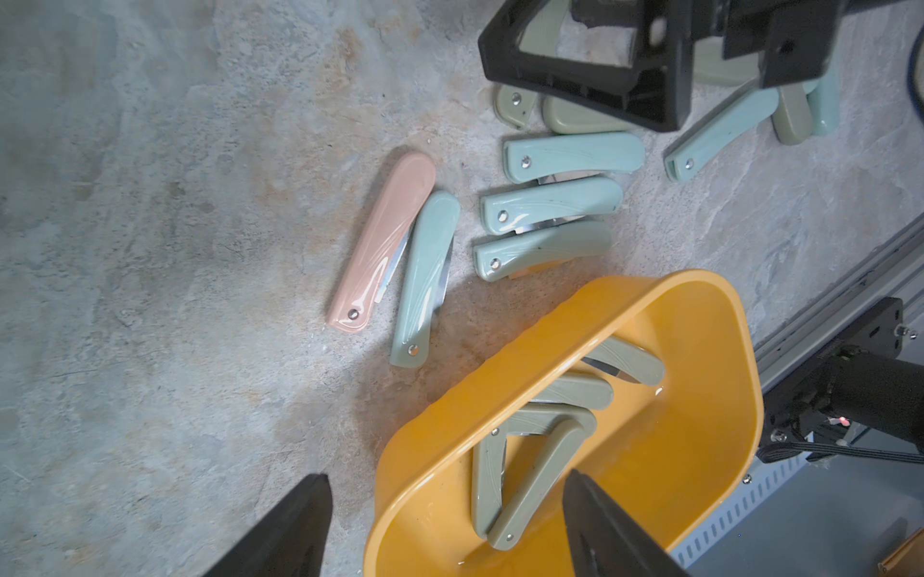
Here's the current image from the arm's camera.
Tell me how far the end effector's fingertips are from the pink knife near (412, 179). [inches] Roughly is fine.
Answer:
5
